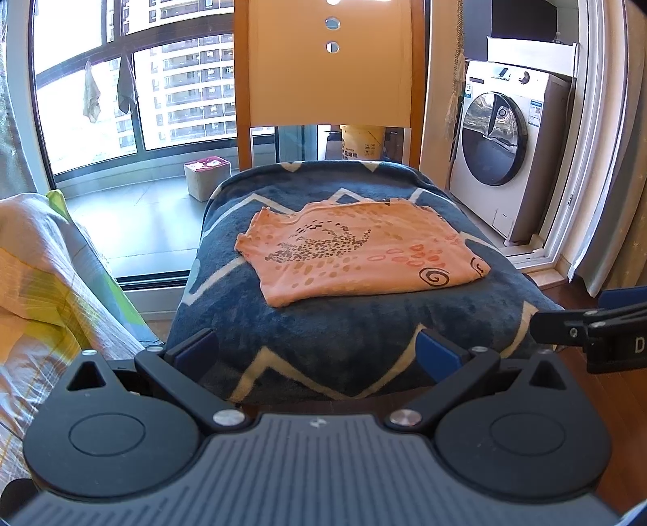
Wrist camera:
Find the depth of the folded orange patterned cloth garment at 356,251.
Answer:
35 centimetres
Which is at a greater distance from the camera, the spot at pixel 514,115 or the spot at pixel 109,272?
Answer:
the spot at pixel 514,115
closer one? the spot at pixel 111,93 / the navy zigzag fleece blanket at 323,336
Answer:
the navy zigzag fleece blanket at 323,336
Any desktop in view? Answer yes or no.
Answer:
no
